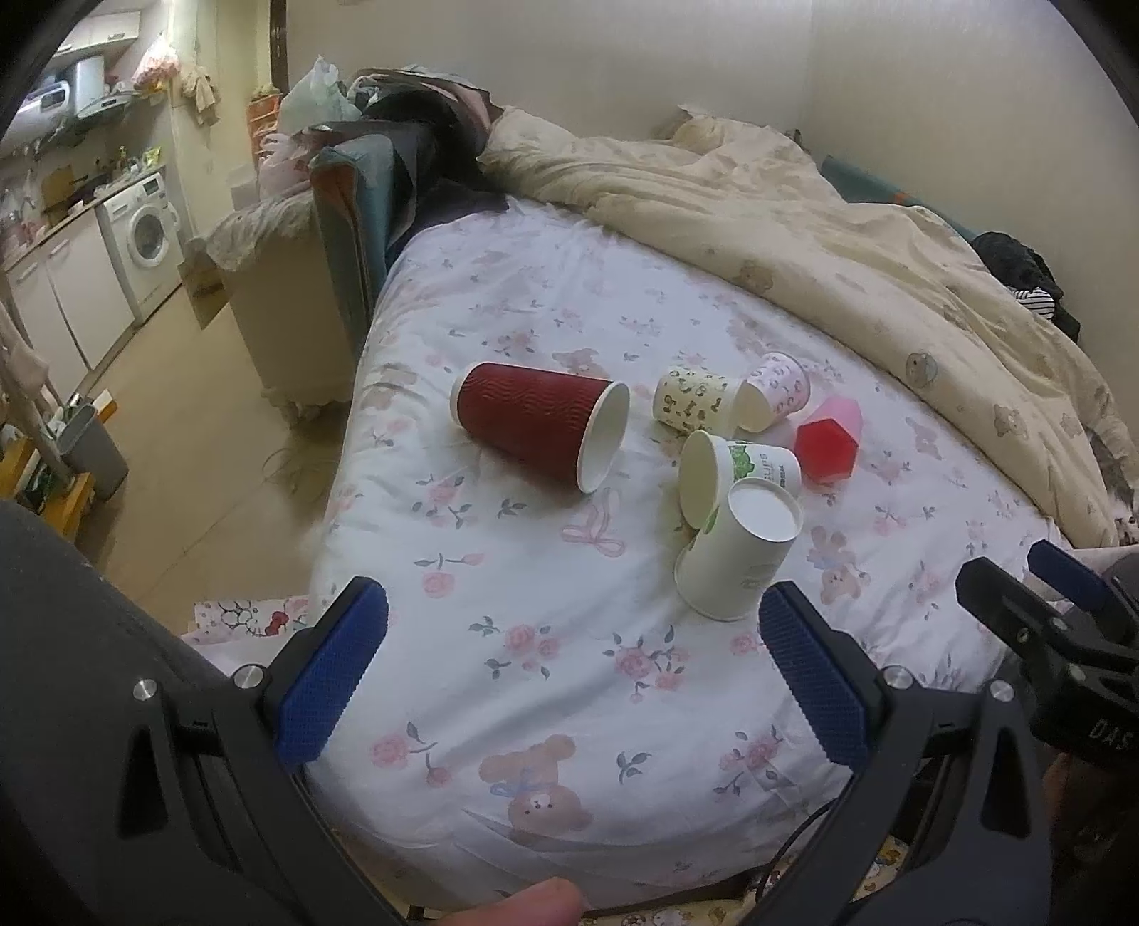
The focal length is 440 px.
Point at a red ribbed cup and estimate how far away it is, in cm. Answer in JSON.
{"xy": [559, 422], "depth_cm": 29.4}
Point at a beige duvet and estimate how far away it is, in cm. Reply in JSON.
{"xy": [730, 197], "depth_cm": 78.9}
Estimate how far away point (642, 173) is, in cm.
77.1
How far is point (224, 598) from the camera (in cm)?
67.9
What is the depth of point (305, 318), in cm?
73.0
